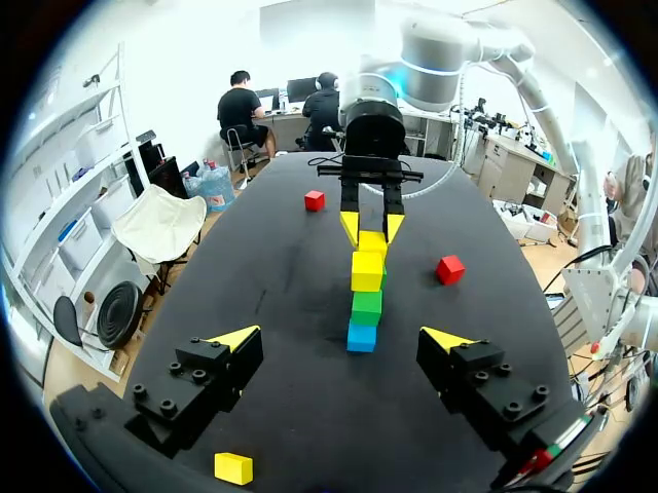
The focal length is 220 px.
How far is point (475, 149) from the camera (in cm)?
186.3
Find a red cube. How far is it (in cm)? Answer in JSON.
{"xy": [450, 269], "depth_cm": 28.5}
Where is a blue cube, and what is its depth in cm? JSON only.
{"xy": [362, 336], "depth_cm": 21.9}
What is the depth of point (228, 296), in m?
0.292
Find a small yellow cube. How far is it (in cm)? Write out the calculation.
Position in the image: (371, 240)
Edges: (359, 241), (387, 246)
Size in pixels = √((387 − 359)² + (246 − 241)²) = 28 px
Real size ≈ 3.2 cm
Distance from the camera = focal length × real size / size in pixels = 220 × 3.2 / 28 = 25.1 cm
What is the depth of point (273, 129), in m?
2.378
